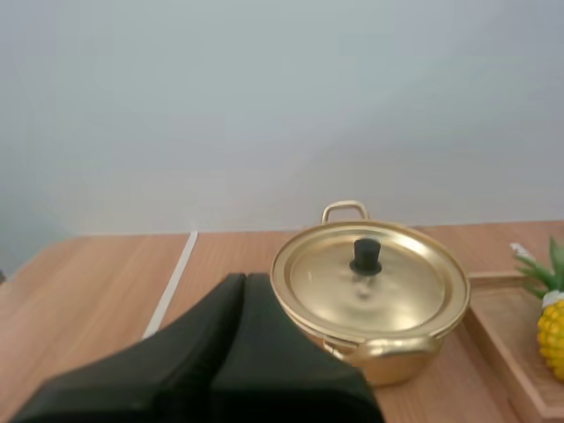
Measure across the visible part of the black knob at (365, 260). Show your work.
True size ≈ 3.2 cm
Endpoints: (365, 238), (365, 275)
Apparent size = 275 - 238 = 37 px
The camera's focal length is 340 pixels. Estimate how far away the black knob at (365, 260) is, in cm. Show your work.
Distance = focal length × true size / apparent size = 340 × 3.2 / 37 = 29.4 cm
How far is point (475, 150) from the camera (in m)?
0.466
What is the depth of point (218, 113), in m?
0.440
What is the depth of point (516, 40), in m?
0.402
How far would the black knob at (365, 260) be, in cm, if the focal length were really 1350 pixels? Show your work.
Distance = focal length × true size / apparent size = 1350 × 3.2 / 37 = 116.8 cm
